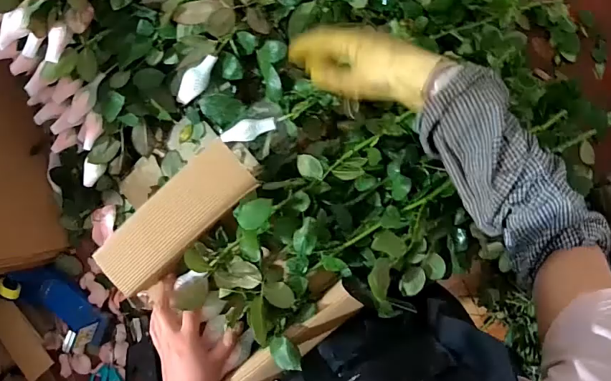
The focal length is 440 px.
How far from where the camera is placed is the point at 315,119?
654mm

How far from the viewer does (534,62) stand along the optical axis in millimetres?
643

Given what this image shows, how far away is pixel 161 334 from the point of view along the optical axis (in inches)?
19.39

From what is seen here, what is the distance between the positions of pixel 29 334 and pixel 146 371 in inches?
8.26

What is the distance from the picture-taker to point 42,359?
1.965ft

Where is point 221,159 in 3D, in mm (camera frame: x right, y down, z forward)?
(-91, -34, 475)

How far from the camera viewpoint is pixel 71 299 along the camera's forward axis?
26.48 inches

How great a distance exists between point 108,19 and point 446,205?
1.734 ft

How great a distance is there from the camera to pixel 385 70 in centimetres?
39.9

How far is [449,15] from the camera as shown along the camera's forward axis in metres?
0.653

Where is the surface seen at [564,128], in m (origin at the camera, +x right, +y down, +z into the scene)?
(0.356, -0.086, 0.528)

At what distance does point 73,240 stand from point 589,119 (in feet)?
2.858

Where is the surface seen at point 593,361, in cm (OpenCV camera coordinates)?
(16.2, 9.7, 19.7)

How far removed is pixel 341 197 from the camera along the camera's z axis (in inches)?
21.23

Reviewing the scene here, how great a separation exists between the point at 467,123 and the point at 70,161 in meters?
0.644

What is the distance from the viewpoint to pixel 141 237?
1.587 ft

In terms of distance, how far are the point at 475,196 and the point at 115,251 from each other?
40.5 cm
